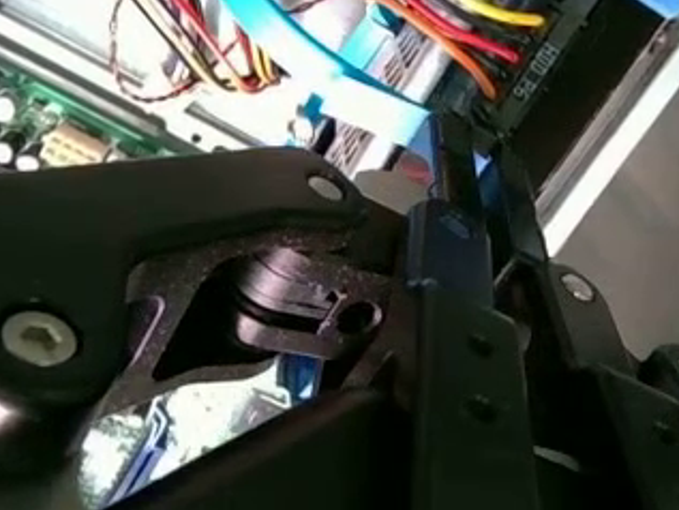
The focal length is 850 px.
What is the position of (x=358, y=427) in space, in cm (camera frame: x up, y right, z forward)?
(-1.7, 0.2, 8.6)

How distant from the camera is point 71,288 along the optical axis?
3.09 inches

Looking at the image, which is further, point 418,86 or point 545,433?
point 418,86

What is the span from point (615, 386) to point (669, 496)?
0.057ft

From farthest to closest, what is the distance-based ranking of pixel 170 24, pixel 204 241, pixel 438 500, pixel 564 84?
pixel 170 24
pixel 564 84
pixel 204 241
pixel 438 500

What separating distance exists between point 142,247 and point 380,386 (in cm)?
3.0

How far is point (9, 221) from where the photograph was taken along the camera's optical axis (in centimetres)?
8.3

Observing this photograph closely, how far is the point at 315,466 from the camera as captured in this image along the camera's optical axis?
0.079m

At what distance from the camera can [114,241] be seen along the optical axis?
0.087 meters

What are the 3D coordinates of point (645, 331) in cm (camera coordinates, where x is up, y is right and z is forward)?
(-2.1, 8.4, 22.8)

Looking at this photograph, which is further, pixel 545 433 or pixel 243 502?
pixel 545 433

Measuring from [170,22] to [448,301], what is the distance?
0.151m

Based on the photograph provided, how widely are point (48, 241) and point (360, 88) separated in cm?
8.5

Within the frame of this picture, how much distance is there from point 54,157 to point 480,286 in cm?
22.1

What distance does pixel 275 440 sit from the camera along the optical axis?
81mm

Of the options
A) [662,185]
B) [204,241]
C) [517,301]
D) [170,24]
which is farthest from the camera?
[662,185]

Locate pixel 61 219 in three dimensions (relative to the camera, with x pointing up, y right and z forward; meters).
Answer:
(0.004, -0.027, 0.086)

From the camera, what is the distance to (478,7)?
0.145 m

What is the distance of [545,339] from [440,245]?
1.9cm

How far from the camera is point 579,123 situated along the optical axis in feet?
0.523

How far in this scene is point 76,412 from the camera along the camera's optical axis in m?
0.071

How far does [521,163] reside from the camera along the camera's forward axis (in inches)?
6.42

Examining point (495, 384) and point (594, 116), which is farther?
point (594, 116)
